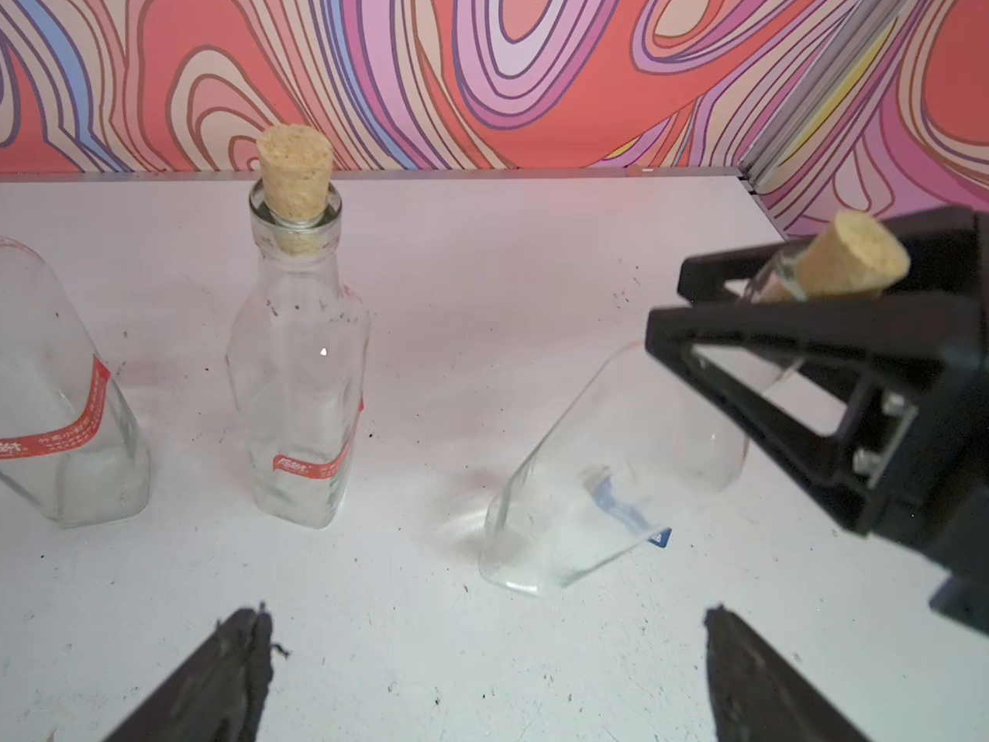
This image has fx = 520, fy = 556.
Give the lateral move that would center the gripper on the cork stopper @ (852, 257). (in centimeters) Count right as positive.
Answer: +9.9
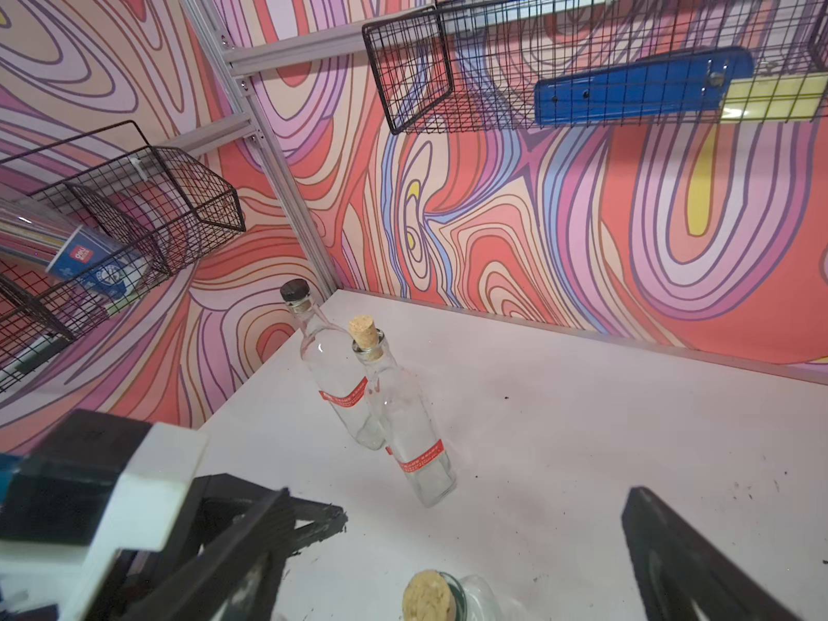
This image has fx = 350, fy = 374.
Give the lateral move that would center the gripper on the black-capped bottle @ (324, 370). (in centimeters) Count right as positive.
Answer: -17.1
